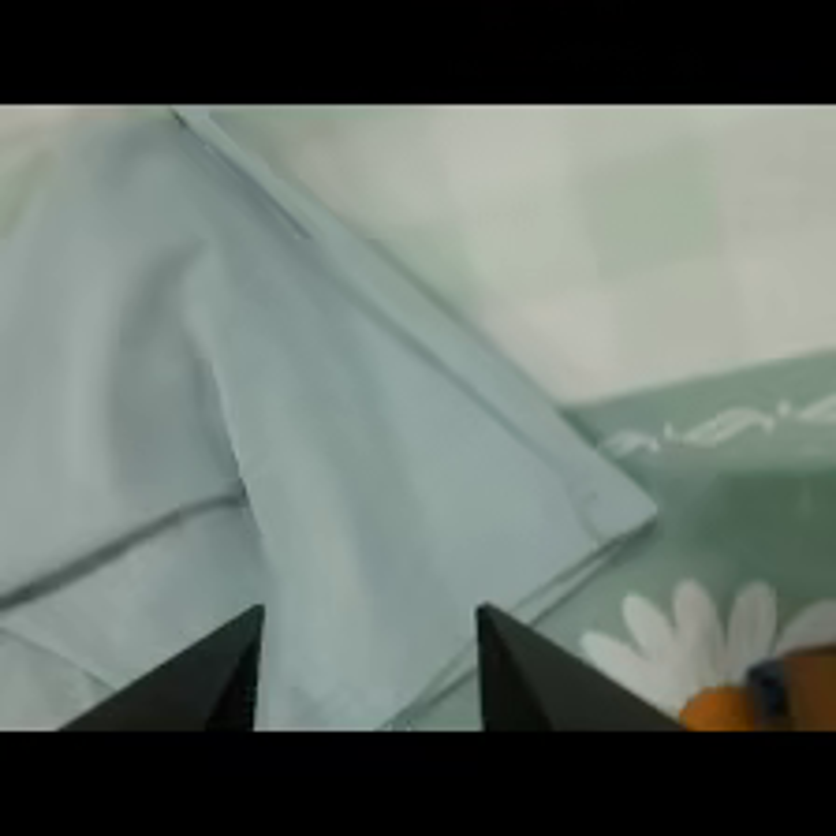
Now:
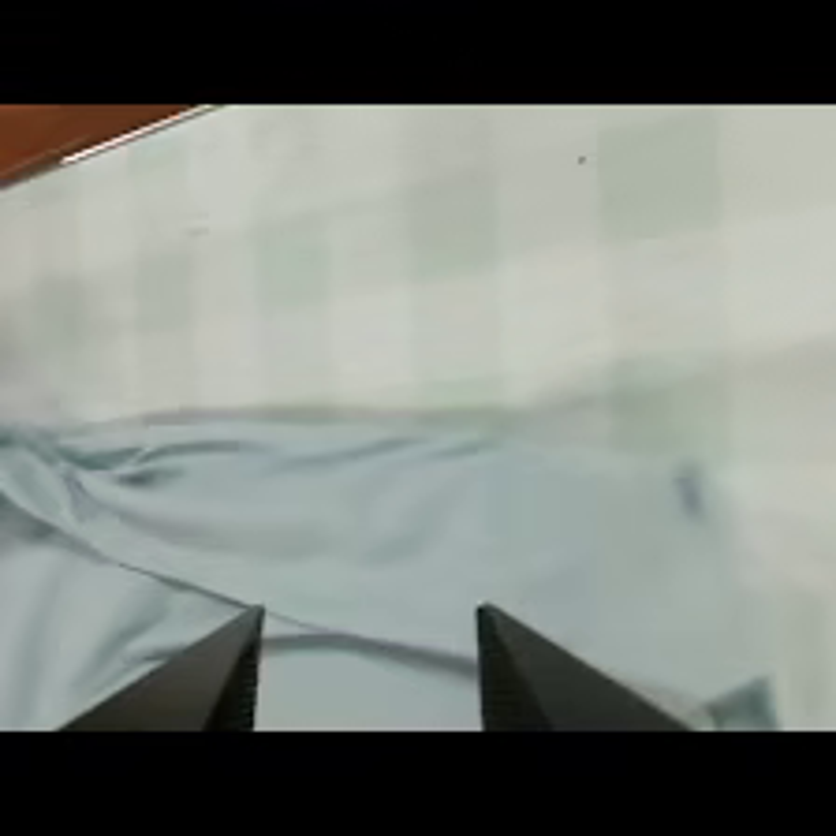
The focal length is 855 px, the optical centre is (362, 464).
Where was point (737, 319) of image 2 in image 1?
out of view
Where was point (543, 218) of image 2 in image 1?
out of view
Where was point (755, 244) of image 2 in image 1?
out of view
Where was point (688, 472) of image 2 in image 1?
out of view
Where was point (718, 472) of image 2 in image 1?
out of view
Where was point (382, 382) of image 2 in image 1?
out of view
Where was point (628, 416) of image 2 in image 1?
out of view
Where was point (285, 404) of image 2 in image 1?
out of view
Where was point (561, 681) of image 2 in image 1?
on the gripper
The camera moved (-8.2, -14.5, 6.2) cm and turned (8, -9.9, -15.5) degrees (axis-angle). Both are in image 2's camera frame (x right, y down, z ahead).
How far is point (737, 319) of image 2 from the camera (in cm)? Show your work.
In image 1: out of view, so can't triangulate
Depth ≈ 27.3 cm
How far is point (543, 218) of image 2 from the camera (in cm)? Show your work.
In image 1: out of view, so can't triangulate
Depth ≈ 30.8 cm
